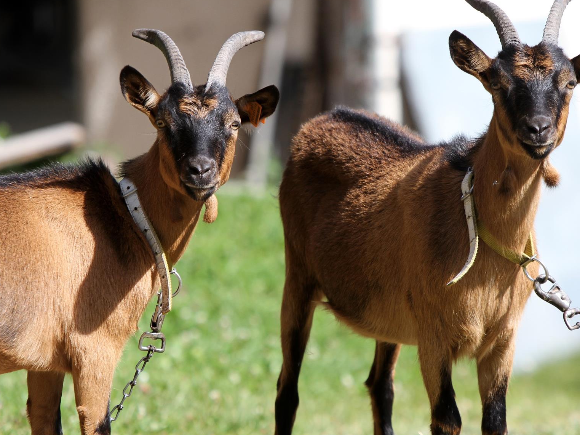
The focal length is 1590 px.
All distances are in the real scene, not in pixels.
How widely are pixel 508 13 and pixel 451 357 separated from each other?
1343 centimetres

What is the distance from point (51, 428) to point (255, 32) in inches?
92.4

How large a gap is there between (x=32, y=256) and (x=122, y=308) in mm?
530

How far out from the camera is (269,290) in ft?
55.6

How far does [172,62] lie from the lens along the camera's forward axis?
7875 mm

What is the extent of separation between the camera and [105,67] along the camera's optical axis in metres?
23.6

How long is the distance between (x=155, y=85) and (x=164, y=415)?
40.4 feet

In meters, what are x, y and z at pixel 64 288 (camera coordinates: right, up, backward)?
(-1.05, -0.33, -7.46)

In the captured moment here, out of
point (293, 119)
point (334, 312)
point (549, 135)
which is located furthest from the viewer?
point (293, 119)

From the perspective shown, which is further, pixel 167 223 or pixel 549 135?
pixel 167 223

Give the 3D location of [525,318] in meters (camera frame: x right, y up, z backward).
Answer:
(2.71, -1.16, -18.29)

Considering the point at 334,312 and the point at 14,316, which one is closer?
the point at 14,316

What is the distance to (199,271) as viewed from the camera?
16798 mm

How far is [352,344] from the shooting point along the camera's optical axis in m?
16.3

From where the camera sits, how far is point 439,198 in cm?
805

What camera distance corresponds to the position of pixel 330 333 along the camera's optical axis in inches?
647

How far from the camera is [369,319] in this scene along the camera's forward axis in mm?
8943

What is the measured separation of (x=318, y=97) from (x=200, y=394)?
11.0m

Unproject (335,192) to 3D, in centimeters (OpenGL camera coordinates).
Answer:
(28, 15, -961)

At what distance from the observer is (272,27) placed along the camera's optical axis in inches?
938

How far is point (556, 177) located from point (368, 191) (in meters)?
1.81

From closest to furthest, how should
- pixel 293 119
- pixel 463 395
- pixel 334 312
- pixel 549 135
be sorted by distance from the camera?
pixel 549 135
pixel 334 312
pixel 463 395
pixel 293 119

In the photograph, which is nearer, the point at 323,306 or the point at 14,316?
the point at 14,316
